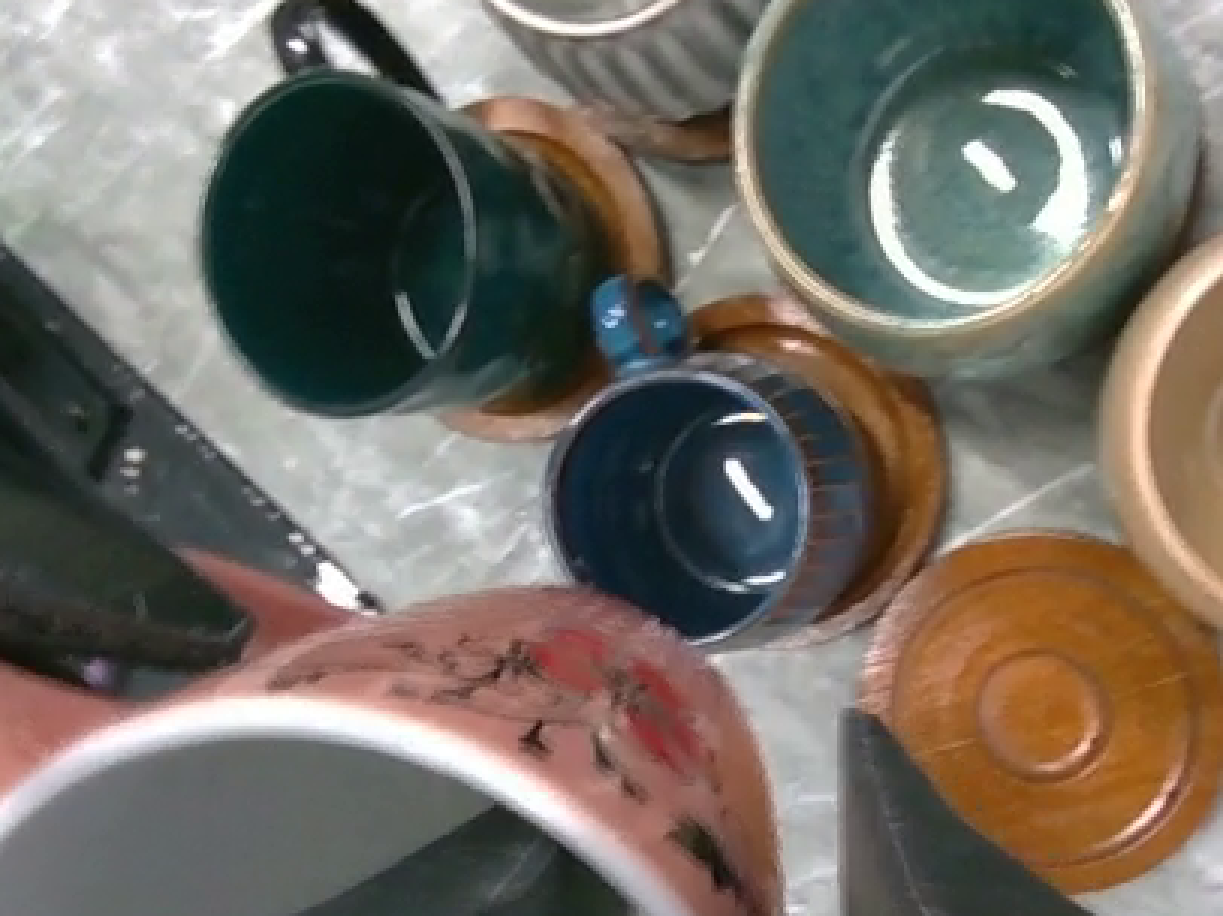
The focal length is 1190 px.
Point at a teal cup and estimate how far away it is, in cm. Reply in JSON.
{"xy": [971, 112], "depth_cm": 32.3}
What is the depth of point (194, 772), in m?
0.12
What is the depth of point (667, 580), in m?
0.36
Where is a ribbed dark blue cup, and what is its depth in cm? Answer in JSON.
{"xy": [709, 486], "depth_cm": 36.9}
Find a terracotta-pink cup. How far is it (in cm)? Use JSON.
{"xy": [167, 827], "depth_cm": 11.8}
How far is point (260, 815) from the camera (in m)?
0.13
